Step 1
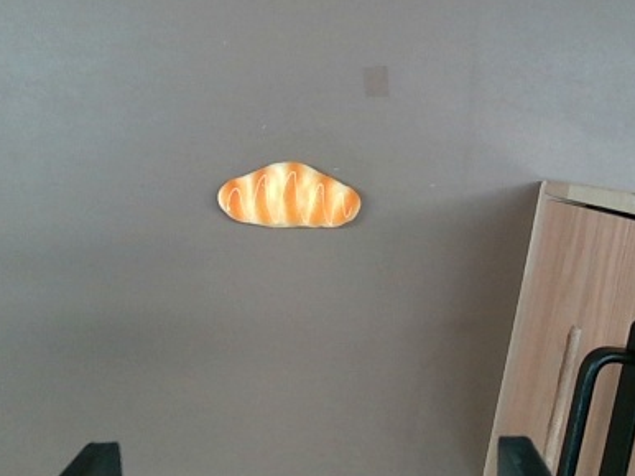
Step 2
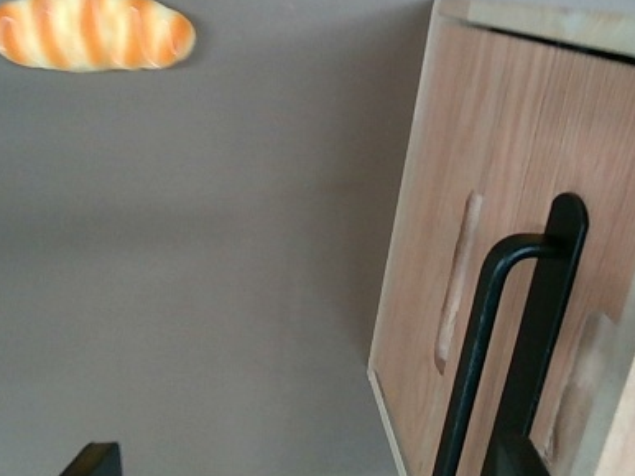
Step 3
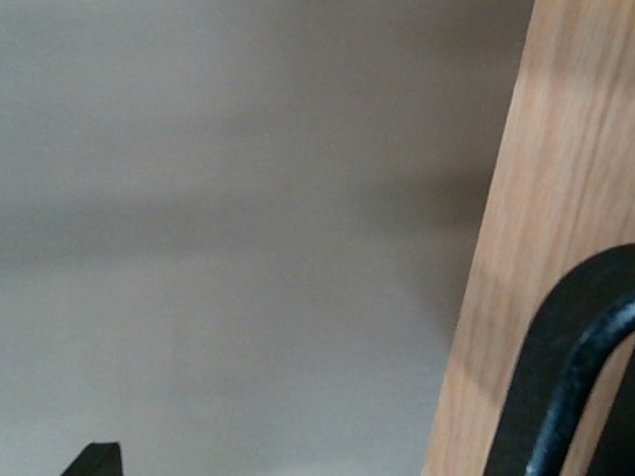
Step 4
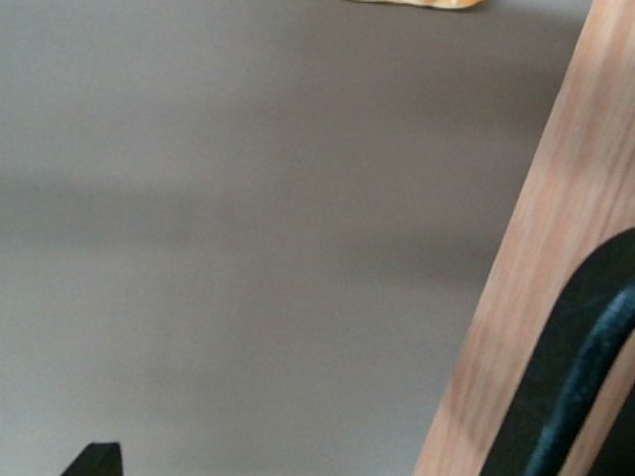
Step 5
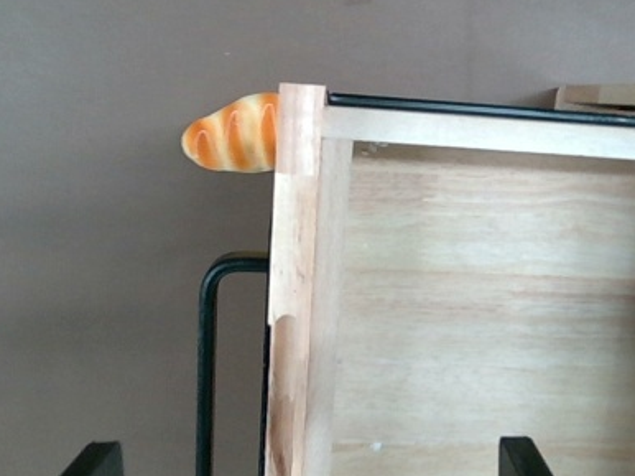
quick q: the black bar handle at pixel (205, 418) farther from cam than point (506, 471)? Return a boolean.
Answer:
True
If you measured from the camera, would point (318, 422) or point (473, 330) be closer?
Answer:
Point (318, 422) sits closer.
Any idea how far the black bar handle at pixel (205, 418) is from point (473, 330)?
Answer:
Around 6.0 inches.
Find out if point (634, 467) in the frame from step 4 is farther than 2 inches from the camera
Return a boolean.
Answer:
True
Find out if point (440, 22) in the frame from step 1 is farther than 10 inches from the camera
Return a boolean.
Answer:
True
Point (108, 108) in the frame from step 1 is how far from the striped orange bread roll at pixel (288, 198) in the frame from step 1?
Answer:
I get 8.0 inches.
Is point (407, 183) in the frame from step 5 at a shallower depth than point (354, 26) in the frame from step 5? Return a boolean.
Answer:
True
